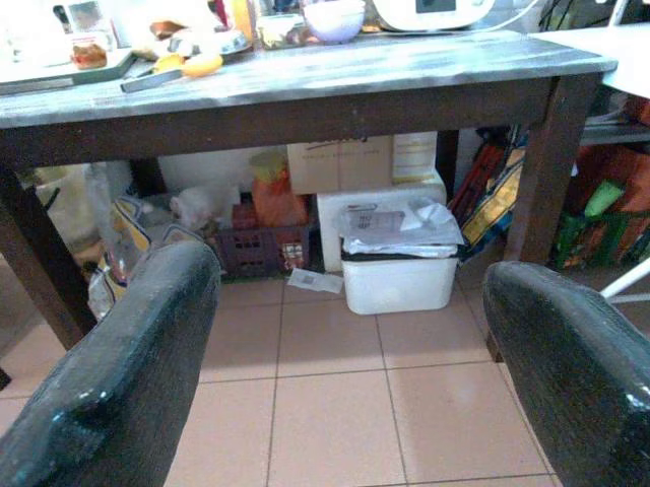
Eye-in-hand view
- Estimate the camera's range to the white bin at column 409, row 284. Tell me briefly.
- 109.4 cm or so.
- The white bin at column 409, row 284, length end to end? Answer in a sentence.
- I'd guess 28.6 cm.
